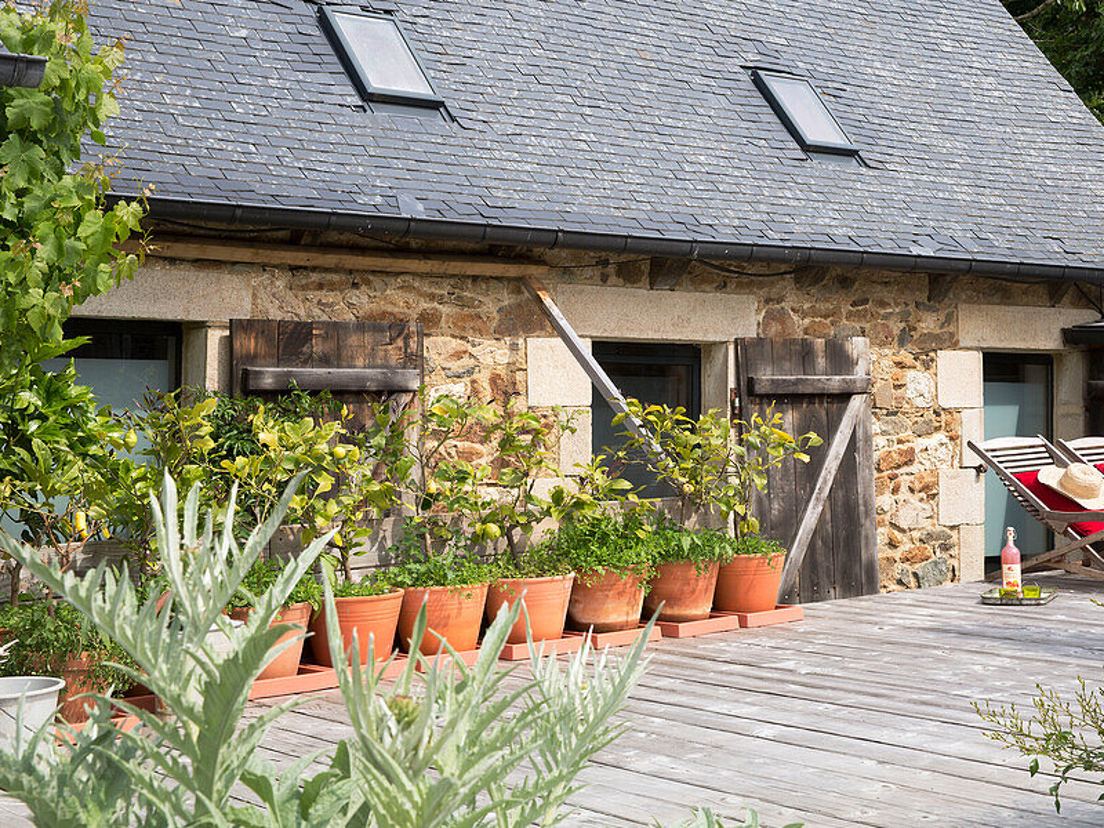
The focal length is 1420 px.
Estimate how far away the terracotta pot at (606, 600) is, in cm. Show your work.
Opposite edges: (570, 600), (643, 600)
Actual size ≈ 34.7 cm
Apparent size = 643 − 570 = 73 px
Distance = focal length × actual size ÷ apparent size = 1420 × 34.7 ÷ 73 = 675.0 cm
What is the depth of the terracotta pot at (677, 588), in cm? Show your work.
Opposite edges: (649, 593), (714, 593)
Actual size ≈ 32.3 cm
Apparent size = 714 − 649 = 65 px
Distance = focal length × actual size ÷ apparent size = 1420 × 32.3 ÷ 65 = 705.6 cm
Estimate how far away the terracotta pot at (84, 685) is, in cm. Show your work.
Opposite edges: (83, 652), (83, 722)
Actual size ≈ 23.7 cm
Apparent size = 722 − 652 = 70 px
Distance = focal length × actual size ÷ apparent size = 1420 × 23.7 ÷ 70 = 480.8 cm
